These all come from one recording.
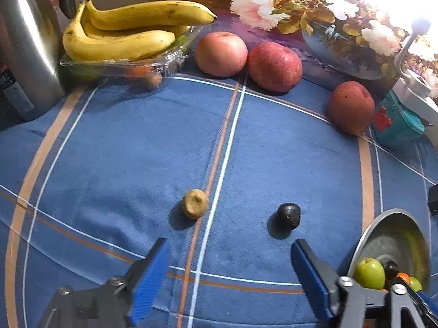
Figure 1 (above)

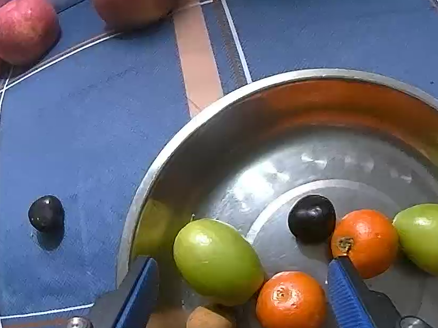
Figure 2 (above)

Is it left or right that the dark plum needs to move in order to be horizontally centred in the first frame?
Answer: left
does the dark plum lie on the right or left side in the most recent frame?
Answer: right
